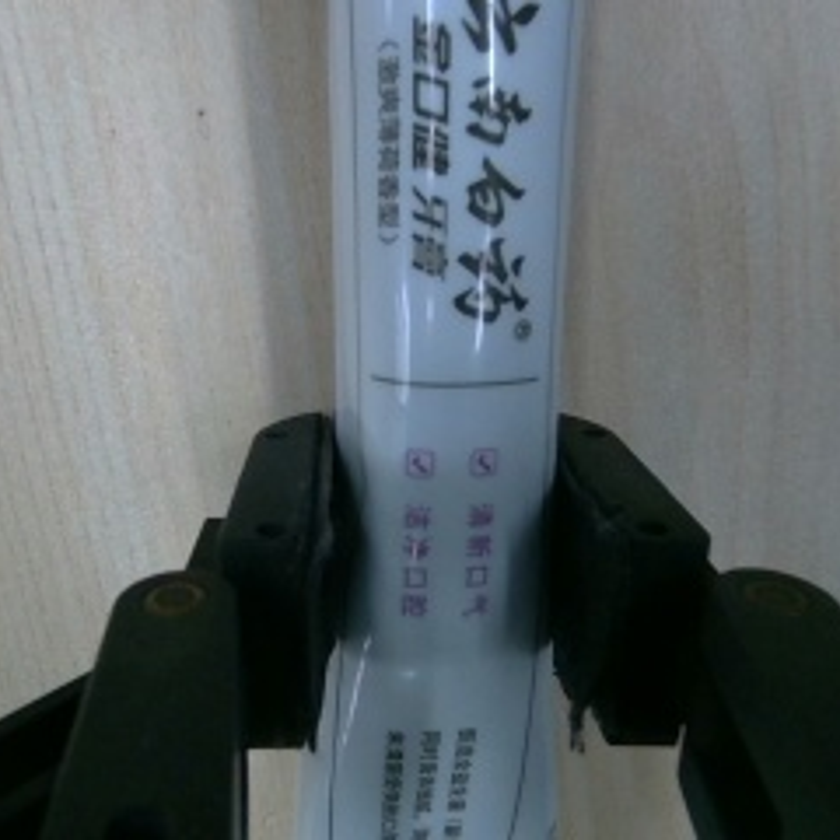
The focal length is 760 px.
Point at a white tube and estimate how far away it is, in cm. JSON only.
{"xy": [453, 71], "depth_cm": 6.0}
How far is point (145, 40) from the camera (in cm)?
9.9
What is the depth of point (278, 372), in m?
0.107
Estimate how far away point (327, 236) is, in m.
0.104
